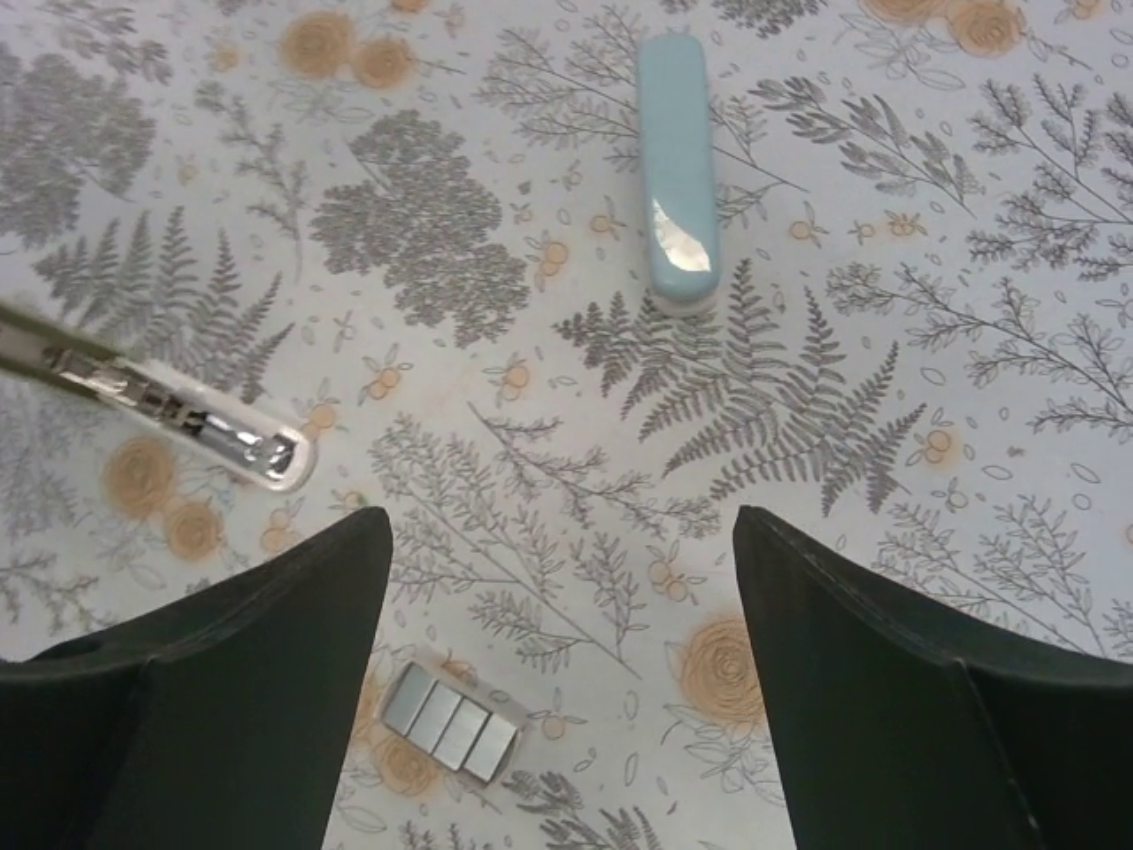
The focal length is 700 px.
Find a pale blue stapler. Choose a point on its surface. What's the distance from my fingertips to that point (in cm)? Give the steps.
Where the fingertips would meet: at (560, 522), depth ≈ 14.9 cm
Pale blue stapler: at (682, 229), depth ≈ 27.0 cm
Forward = object depth − fingertip depth = 27.0 − 14.9 = 12.1 cm
Right of the fingertips ≈ 4.6 cm
Down from the fingertips ≈ -9.8 cm
Straight-line distance = √(forward² + right² + down²) = √(12.1² + 4.6² + (-9.8)²) = 16.2 cm
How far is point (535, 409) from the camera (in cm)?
30.9
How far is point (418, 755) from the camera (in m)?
0.29
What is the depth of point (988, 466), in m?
0.28
